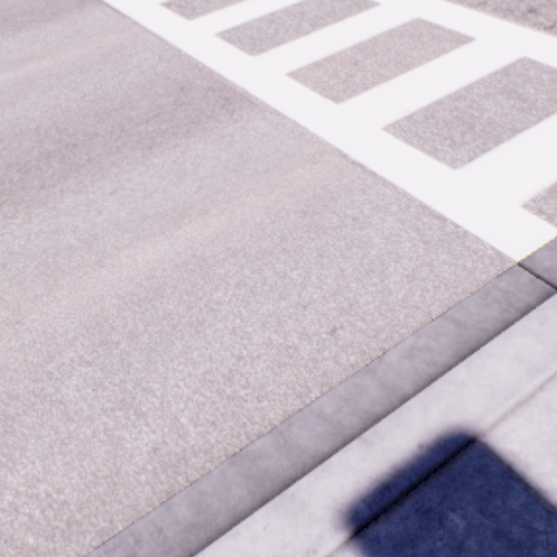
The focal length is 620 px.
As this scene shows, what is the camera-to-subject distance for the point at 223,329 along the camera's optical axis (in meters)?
3.91

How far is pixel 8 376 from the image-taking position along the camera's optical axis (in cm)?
377

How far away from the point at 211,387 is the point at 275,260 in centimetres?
109

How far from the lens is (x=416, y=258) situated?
13.9 ft

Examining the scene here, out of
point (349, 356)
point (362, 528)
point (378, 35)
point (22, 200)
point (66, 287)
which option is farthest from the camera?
point (378, 35)

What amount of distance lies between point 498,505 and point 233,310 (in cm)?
190

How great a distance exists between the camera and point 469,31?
651cm

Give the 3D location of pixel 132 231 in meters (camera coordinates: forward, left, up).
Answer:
(4.64, 1.12, 0.37)

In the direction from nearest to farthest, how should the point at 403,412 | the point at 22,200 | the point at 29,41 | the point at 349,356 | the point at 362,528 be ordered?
the point at 362,528 < the point at 403,412 < the point at 349,356 < the point at 22,200 < the point at 29,41

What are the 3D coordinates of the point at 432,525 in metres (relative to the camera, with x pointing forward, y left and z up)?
(2.75, -0.64, -1.03)

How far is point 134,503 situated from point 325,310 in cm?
159

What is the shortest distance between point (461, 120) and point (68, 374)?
379cm

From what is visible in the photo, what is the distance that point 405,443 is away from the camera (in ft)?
9.79

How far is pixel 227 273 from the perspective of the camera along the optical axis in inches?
167

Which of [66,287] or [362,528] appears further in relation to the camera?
[66,287]

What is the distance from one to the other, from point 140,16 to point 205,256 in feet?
15.4

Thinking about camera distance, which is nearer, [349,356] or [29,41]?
[349,356]

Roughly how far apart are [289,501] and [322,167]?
2919 millimetres

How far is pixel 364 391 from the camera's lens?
345cm

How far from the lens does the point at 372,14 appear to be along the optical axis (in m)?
7.02

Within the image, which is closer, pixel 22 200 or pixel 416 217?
pixel 416 217

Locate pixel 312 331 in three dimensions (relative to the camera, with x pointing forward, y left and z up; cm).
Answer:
(385, -20, -31)

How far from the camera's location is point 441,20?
6756 millimetres
